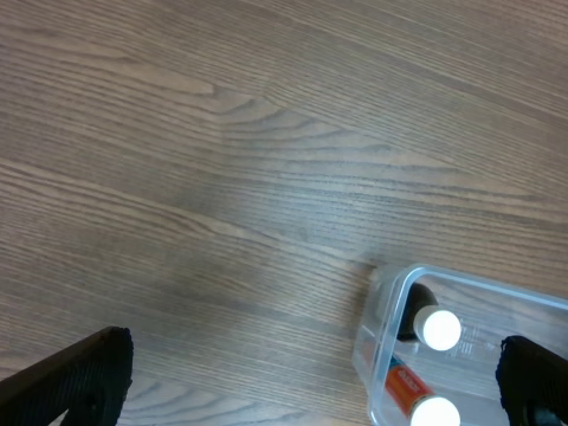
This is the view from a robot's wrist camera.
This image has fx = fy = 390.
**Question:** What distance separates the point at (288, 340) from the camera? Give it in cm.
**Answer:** 37.7 cm

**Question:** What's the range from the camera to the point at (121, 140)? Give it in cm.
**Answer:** 36.6 cm

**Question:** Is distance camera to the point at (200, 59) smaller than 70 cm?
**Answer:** yes

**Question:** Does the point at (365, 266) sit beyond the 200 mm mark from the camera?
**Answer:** yes

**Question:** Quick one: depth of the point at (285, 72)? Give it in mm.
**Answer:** 382 mm

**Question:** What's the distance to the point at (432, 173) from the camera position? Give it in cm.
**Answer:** 39.4 cm

